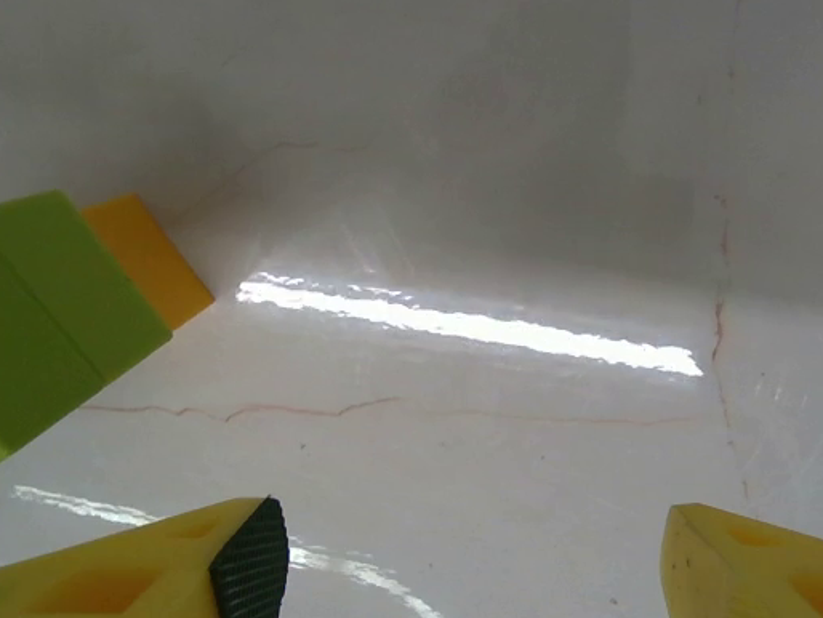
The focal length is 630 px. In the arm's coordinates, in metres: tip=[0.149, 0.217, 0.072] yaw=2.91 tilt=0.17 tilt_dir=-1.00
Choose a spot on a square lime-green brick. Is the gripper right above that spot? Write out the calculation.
Square lime-green brick: at (40, 236)
Going straight down, the gripper lands at: (502, 360)
Error right in the image ≈ -0.082 m
Error up in the image ≈ 0.036 m
Image right, in the arm's axes = (cos(yaw), sin(yaw)) = (cos(2.91), sin(2.91)) = (-0.973, 0.230)
Image up, in the arm's axes = (-sin(yaw), cos(yaw)) = (-0.230, -0.973)
Move = error right · image right + error up · image up = -0.082 · (-0.973, 0.230) + 0.036 · (-0.230, -0.973) = (0.072, -0.054) m
Target = tip + move = (0.149, 0.217) + (0.072, -0.054) = (0.221, 0.163) m
Distance to move = √(0.072² + (-0.054)²) = 0.090 m
Lined up (within 0.02 m)? 0.090 ≥ 0.02, so no
